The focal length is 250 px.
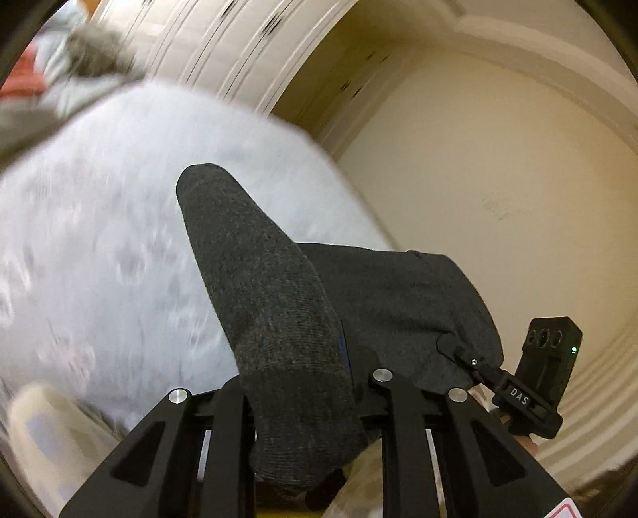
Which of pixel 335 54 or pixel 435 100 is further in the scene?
pixel 335 54

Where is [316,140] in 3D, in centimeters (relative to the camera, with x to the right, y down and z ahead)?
(-7.9, -203.6, 360.8)

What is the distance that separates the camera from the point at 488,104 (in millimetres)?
1418

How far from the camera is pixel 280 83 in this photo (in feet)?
5.92

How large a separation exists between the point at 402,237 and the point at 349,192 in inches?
46.47

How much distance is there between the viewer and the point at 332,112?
335.5cm

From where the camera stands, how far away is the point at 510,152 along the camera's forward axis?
4.303 feet

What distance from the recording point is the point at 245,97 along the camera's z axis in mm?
1822

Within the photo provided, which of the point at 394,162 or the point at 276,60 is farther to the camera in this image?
the point at 394,162

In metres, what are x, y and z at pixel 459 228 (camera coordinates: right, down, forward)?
(1.079, -0.296, 1.681)

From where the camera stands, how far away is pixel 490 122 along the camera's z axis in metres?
1.43

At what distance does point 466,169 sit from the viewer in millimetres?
1645

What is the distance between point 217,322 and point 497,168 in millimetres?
2032

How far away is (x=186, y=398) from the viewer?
0.07 metres

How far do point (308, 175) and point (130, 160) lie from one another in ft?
2.31

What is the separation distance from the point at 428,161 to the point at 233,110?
5.541 ft

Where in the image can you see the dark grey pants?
(270,303)

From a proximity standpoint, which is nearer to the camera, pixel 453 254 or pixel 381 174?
pixel 453 254
